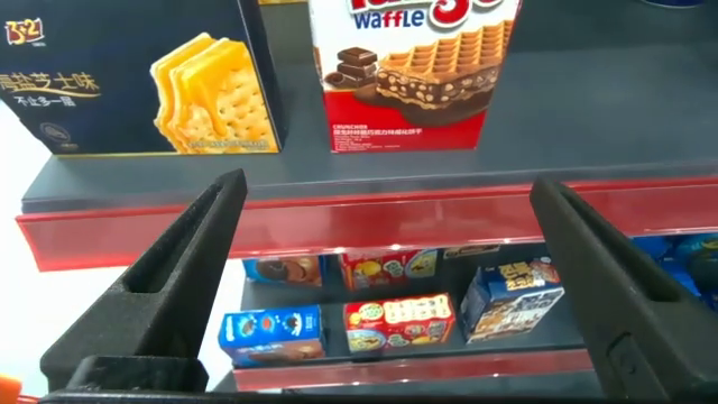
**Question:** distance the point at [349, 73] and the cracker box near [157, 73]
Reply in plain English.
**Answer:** Close to 0.105 meters.

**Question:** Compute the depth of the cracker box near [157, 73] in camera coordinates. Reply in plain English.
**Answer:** The cracker box near [157, 73] sits about 0.200 meters away.

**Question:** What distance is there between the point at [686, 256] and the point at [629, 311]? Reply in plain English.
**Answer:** 0.680 meters or so.

